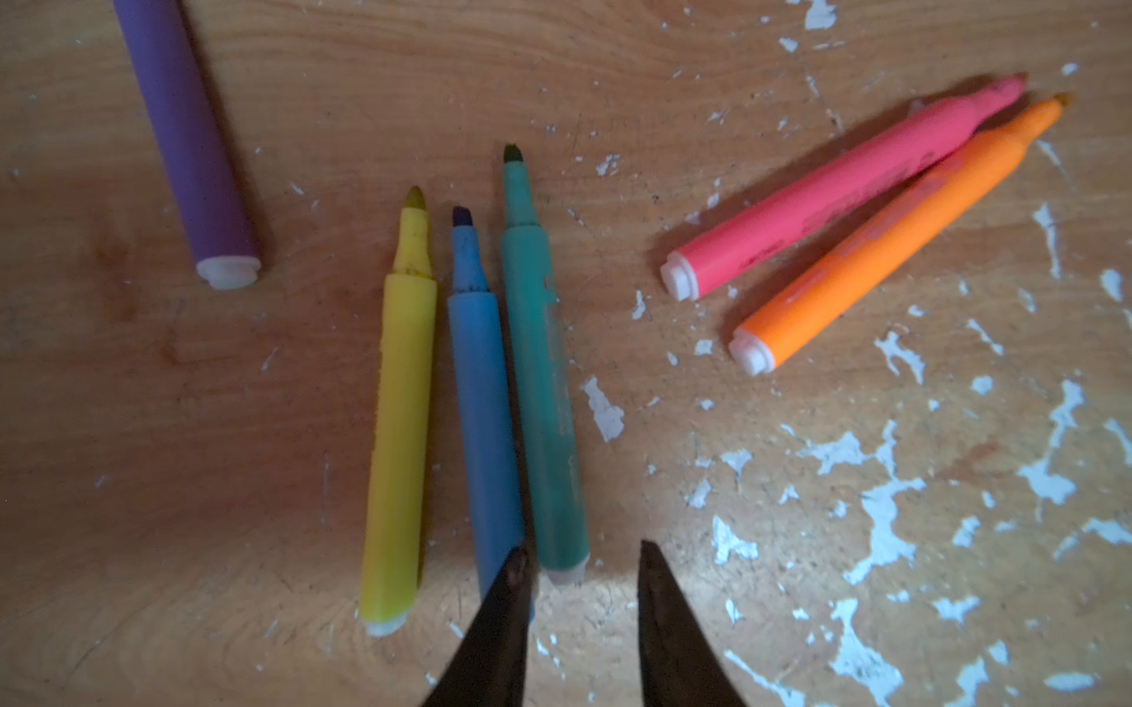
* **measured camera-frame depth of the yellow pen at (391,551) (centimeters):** 11.6
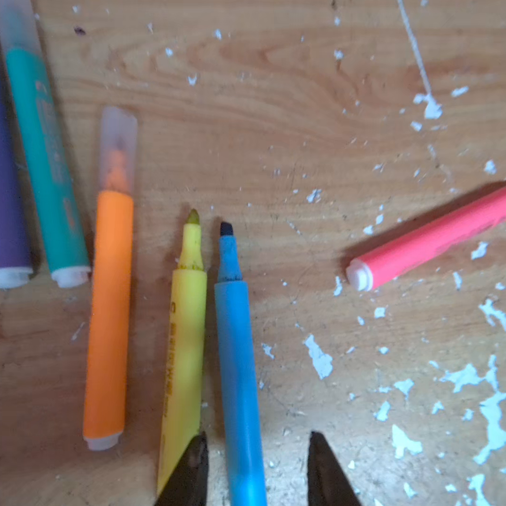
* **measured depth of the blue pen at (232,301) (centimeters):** 13.8
